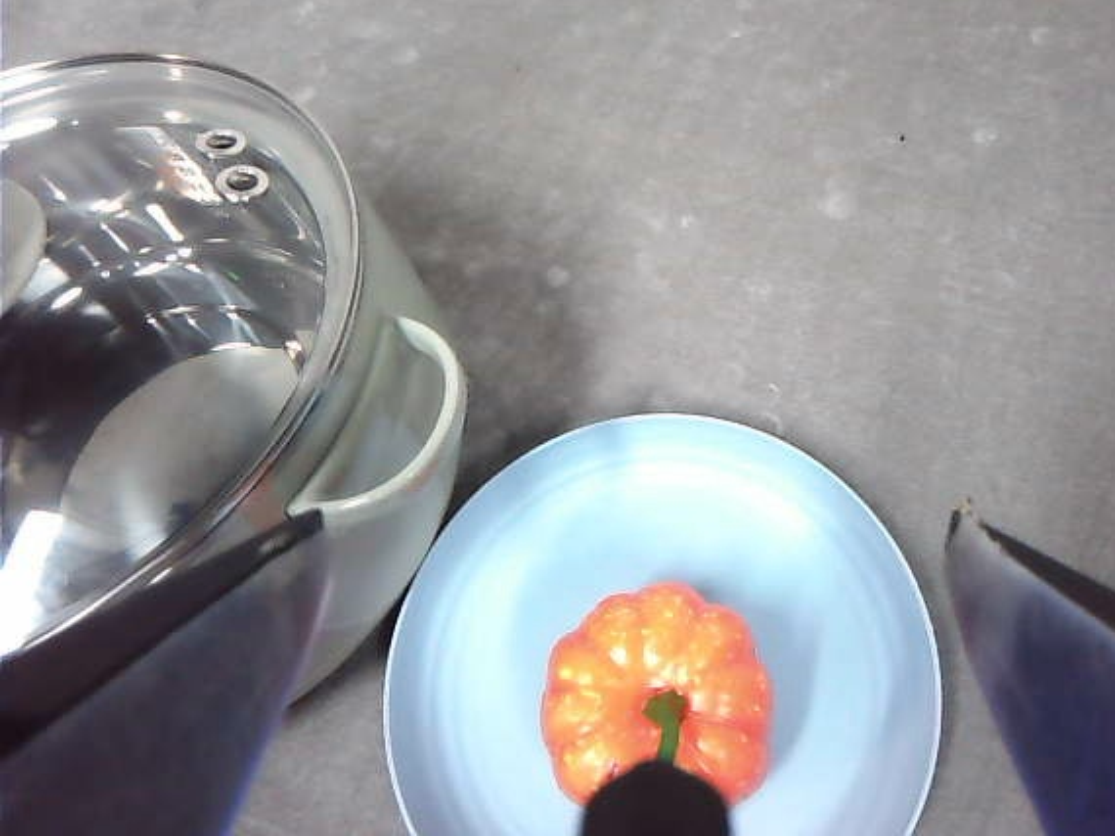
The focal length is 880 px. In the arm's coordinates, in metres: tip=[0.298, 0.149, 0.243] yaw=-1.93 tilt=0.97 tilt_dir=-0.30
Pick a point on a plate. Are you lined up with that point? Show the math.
Plate: pixel (646, 486)
Spot straight below the gripper: (674, 753)
Error right in the image ~ -0.012 m
Error up in the image ~ 0.112 m
Image right, in the arm's axes = (cos(yaw), sin(yaw)) = (cos(-1.93), sin(-1.93)) = (-0.352, -0.936)
Image up, in the arm's axes = (-sin(yaw), cos(yaw)) = (0.936, -0.352)
Move = error right * image right + error up * image up = -0.012 * (-0.352, -0.936) + 0.112 * (0.936, -0.352) = (0.109, -0.028) m
New position = tip + move = (0.298, 0.149) + (0.109, -0.028) = (0.407, 0.121) m
Distance to move = sqrt(0.109**2 + (-0.028)**2) = 0.113 m
Lined up (within 0.02 m)? 0.113 >= 0.02, so no
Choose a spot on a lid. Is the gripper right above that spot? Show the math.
Lid: pixel (137, 288)
Spot straight below the gripper: (674, 753)
Error right in the image ~ -0.230 m
Error up in the image ~ 0.186 m
Image right, in the arm's axes = (cos(yaw), sin(yaw)) = (cos(-1.93), sin(-1.93)) = (-0.352, -0.936)
Image up, in the arm's axes = (-sin(yaw), cos(yaw)) = (0.936, -0.352)
Move = error right * image right + error up * image up = -0.230 * (-0.352, -0.936) + 0.186 * (0.936, -0.352) = (0.255, 0.150) m
New position = tip + move = (0.298, 0.149) + (0.255, 0.150) = (0.553, 0.299) m
Distance to move = sqrt(0.255**2 + 0.150**2) = 0.296 m
Lined up (within 0.02 m)? 0.296 >= 0.02, so no
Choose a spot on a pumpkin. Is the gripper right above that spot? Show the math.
Pumpkin: pixel (656, 682)
Spot straight below the gripper: (674, 753)
Error right in the image ~ -0.006 m
Error up in the image ~ 0.020 m
Image right, in the arm's axes = (cos(yaw), sin(yaw)) = (cos(-1.93), sin(-1.93)) = (-0.352, -0.936)
Image up, in the arm's axes = (-sin(yaw), cos(yaw)) = (0.936, -0.352)
Move = error right * image right + error up * image up = -0.006 * (-0.352, -0.936) + 0.020 * (0.936, -0.352) = (0.021, -0.001) m
New position = tip + move = (0.298, 0.149) + (0.021, -0.001) = (0.319, 0.148) m
Distance to move = sqrt(0.021**2 + (-0.001)**2) = 0.021 m
Lined up (within 0.02 m)? 0.021 >= 0.02, so no
